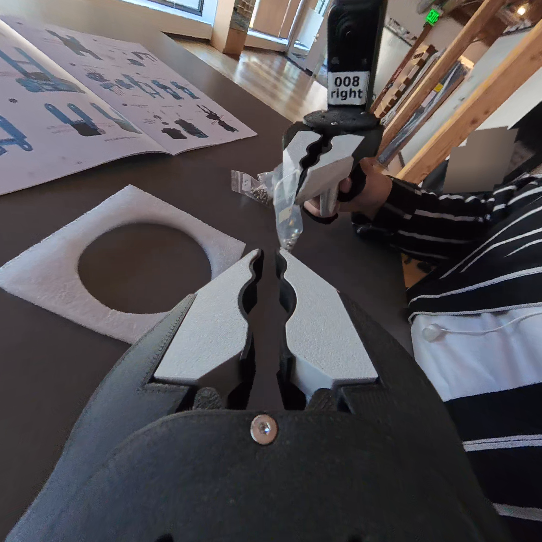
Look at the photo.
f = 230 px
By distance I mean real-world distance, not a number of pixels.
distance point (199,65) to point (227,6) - 606.6 centimetres
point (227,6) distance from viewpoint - 437.6 centimetres
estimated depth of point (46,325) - 13.0 centimetres
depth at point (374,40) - 18.8 centimetres
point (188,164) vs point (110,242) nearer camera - point (110,242)
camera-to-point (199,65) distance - 51.4 centimetres
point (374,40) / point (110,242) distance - 27.0 centimetres
